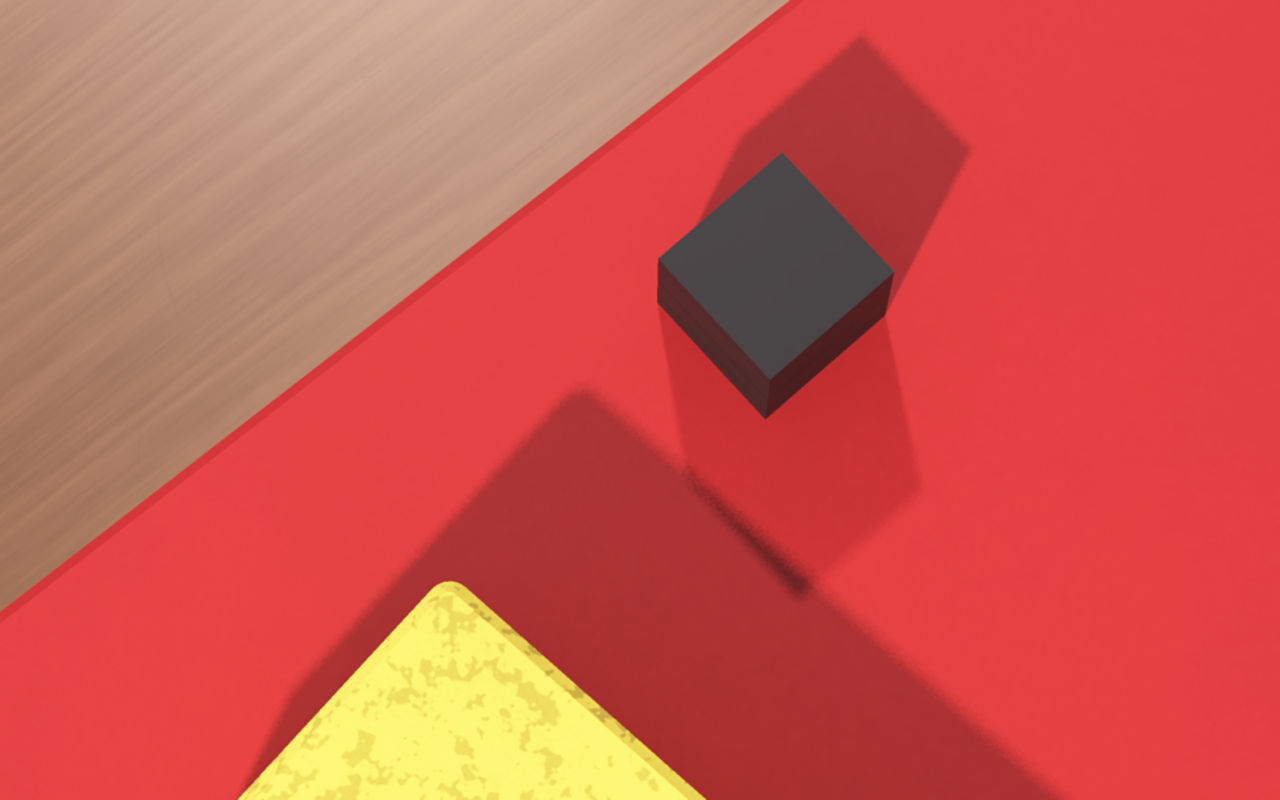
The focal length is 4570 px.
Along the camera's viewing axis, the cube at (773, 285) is 0.70 m out.
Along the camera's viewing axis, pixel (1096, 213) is 0.73 m out.
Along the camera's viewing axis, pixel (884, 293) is 0.71 m out.
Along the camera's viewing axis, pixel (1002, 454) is 0.72 m out.
